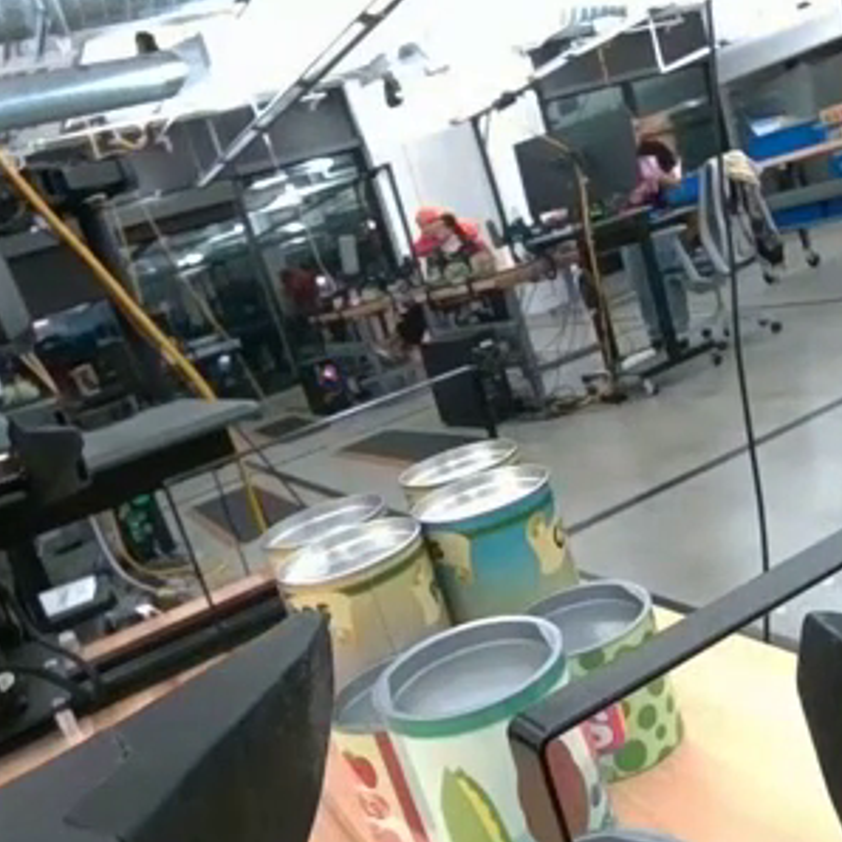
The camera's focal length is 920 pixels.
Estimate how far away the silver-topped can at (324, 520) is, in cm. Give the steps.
True size: about 6.4 cm
Edges: (267, 554), (370, 495)
Size in the image = sqrt((370 - 267)^2 + (554 - 495)^2) = 119 px
Depth = focal length * true size / size in the image = 920 * 6.4 / 119 = 49.5 cm
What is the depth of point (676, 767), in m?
0.357
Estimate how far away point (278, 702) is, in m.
0.084
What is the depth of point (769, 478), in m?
3.107
